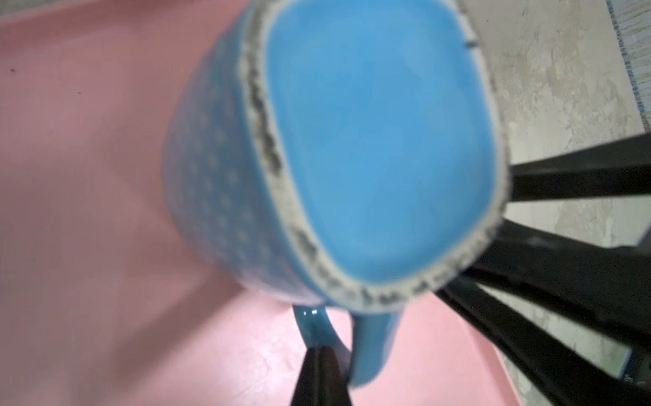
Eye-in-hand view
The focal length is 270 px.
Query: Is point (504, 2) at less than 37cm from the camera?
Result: Yes
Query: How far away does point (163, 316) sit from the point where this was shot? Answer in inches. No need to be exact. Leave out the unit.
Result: 5
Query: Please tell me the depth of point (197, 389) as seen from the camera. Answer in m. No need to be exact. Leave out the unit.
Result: 0.13
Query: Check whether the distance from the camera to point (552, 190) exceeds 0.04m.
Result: Yes
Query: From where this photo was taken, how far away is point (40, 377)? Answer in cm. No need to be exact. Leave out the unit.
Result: 10
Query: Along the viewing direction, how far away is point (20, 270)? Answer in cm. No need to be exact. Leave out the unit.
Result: 10
